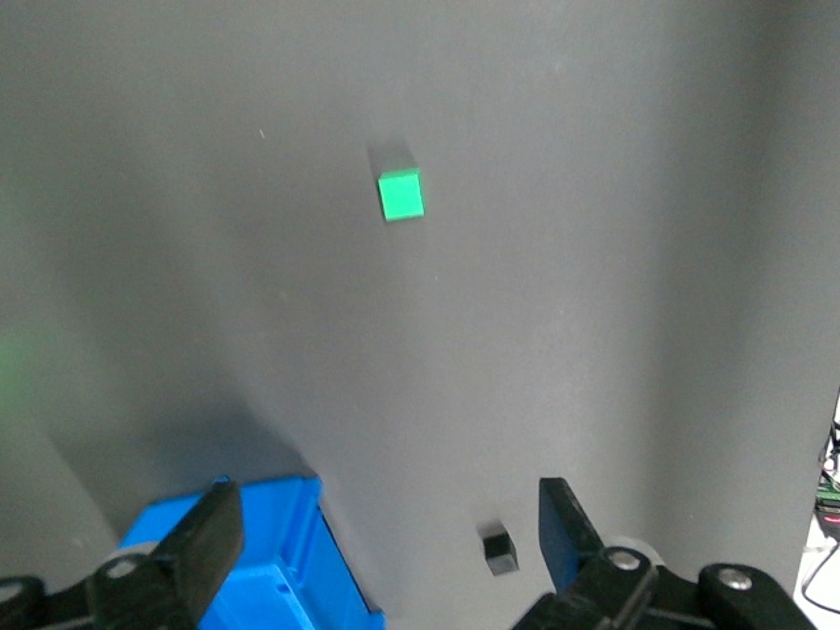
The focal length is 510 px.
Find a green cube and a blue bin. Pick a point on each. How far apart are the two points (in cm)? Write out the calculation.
Green cube: at (400, 190), depth ≈ 44.5 cm
Blue bin: at (290, 580), depth ≈ 50.3 cm
Offset across the image ≈ 38.9 cm
Depth offset = 50.3 - 44.5 = 5.8 cm
Total distance = √(offset across the image² + depth offset²) = √(38.9² + 5.8²) = 39.3 cm
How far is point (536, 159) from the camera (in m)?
0.459
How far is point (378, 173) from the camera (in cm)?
47.0
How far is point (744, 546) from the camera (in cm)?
67.0
